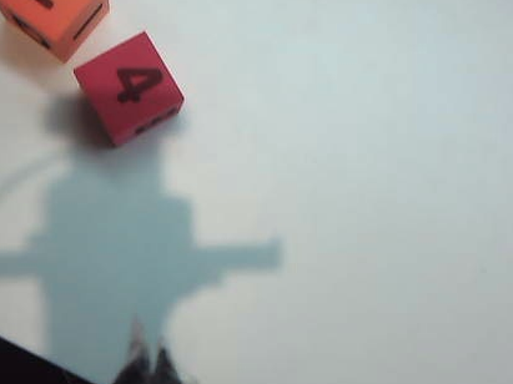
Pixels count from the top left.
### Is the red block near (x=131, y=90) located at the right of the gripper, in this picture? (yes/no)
no

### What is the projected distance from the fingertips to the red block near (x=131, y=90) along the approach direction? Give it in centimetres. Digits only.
24.8

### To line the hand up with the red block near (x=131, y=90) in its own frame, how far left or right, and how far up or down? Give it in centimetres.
4.1 to the left and 7.3 down

